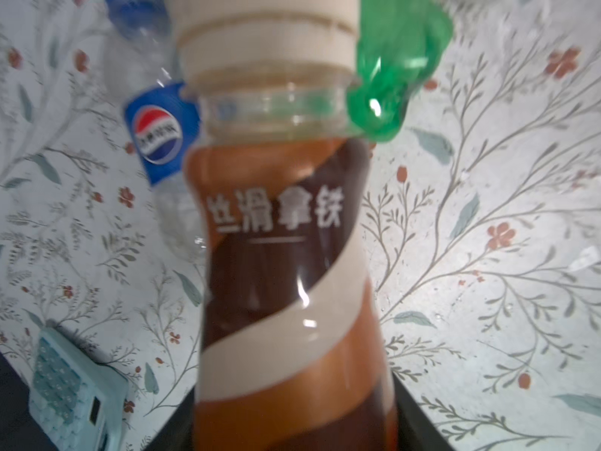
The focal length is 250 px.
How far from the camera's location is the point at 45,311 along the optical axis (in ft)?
0.88

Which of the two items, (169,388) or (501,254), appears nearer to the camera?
(501,254)

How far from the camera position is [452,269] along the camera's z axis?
16.3 cm

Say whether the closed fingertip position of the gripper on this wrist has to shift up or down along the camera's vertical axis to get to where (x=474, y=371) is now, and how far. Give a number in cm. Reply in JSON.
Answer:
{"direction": "down", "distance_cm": 4.1}

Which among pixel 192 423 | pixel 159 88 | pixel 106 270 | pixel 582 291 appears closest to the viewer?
pixel 192 423

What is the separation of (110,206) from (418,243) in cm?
25.1

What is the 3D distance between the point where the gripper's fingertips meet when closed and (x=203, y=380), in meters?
0.05

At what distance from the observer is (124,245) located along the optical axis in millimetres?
224

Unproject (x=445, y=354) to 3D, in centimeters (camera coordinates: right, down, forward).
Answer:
(9.9, 8.2, 17.4)

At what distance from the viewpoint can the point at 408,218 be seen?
0.16m

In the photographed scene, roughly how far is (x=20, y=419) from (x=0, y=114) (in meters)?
0.36

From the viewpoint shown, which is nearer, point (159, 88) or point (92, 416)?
point (159, 88)

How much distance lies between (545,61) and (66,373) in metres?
0.43

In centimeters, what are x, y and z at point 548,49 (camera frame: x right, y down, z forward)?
(12.8, -8.5, 13.3)

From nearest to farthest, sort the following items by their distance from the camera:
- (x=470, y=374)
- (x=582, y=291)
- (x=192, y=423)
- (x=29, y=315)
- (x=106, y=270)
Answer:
(x=192, y=423) → (x=582, y=291) → (x=470, y=374) → (x=106, y=270) → (x=29, y=315)

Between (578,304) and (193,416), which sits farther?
(578,304)

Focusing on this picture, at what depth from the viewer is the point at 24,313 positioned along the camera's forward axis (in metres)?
0.28

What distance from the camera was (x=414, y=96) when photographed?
0.495 ft

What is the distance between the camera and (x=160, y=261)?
21.8cm

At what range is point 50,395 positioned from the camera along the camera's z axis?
0.849 feet

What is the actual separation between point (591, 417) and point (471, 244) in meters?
0.12

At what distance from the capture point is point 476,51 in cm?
14.0

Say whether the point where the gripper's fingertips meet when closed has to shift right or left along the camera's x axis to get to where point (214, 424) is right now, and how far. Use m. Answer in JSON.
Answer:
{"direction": "left", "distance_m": 0.016}

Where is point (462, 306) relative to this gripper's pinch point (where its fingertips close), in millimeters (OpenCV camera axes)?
(107, -2, 72)

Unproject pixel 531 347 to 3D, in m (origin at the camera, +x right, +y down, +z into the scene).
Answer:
(0.144, 0.071, 0.160)

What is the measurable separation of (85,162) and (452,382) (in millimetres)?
333

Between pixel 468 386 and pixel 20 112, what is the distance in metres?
0.42
